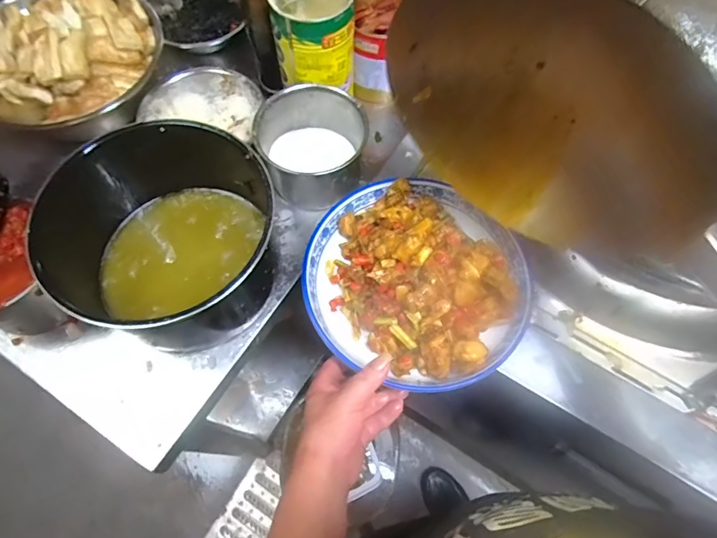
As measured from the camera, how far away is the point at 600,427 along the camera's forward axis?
49.0cm

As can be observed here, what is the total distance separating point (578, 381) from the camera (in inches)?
20.05

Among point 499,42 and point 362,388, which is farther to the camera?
point 362,388

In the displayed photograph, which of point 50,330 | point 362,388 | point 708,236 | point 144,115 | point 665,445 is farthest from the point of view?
point 144,115

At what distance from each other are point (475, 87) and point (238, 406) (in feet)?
2.988

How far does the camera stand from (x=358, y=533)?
1131 millimetres

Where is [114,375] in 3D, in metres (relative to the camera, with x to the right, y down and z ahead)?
(-0.282, 0.124, 0.519)

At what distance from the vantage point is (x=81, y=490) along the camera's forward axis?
1112mm

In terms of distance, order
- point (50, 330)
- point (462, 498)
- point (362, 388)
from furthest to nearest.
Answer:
point (462, 498) → point (50, 330) → point (362, 388)

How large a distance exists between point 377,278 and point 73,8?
545 mm

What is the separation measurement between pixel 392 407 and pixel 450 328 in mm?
106

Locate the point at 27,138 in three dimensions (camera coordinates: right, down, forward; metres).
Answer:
(-0.435, -0.171, 0.586)

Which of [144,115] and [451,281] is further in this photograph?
[144,115]

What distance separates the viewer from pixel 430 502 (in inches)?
44.77

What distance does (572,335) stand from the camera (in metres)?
0.578

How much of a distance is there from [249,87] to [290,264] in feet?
0.842

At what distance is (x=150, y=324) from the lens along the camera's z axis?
0.396m

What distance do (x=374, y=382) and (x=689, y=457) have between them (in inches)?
13.73

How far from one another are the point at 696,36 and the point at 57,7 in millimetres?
876

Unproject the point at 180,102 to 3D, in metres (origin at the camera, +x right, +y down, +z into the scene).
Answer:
(-0.243, -0.228, 0.610)

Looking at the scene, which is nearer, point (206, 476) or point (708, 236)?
point (708, 236)

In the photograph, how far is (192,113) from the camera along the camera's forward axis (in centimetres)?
61.2

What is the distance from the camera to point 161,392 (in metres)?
0.513
